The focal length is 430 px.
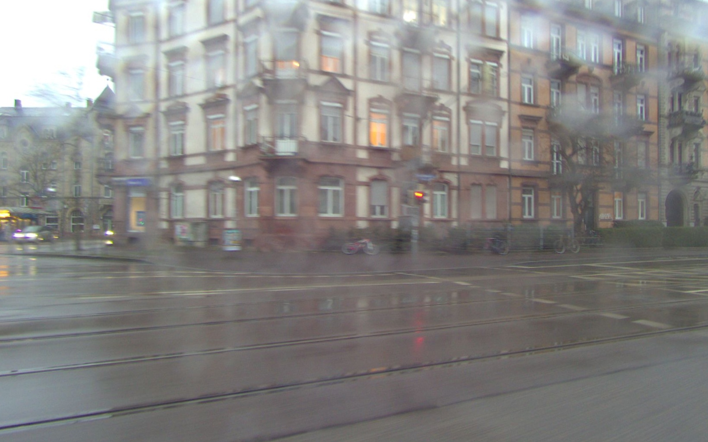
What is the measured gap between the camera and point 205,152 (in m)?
24.7

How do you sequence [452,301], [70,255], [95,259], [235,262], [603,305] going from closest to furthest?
1. [603,305]
2. [235,262]
3. [95,259]
4. [70,255]
5. [452,301]

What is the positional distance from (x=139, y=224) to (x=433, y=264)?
67.1ft

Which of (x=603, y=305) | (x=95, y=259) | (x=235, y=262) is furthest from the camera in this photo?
(x=95, y=259)

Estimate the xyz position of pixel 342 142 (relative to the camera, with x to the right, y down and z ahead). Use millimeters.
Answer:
(-585, -3999, 22450)

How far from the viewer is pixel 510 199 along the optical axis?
2735 centimetres

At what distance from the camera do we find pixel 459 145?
84.2 feet

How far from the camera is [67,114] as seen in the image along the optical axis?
24176mm

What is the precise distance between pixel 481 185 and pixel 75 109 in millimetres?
24427

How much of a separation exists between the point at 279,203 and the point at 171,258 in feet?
20.3

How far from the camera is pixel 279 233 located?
21646 millimetres

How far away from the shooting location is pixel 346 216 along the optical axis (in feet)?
74.3

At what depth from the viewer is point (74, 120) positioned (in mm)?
24341

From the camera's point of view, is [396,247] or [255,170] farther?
[255,170]

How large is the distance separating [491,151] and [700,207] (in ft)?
72.7

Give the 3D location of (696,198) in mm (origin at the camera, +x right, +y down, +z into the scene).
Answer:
(28336, -1795, 35519)

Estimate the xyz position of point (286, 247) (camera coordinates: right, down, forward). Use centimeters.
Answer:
(-344, 129, 2162)

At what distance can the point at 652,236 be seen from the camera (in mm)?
25035

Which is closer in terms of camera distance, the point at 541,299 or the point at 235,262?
the point at 541,299

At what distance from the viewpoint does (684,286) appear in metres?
10.3

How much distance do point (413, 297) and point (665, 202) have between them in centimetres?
3047

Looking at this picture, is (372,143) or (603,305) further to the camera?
(372,143)

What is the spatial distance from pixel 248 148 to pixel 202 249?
5747mm
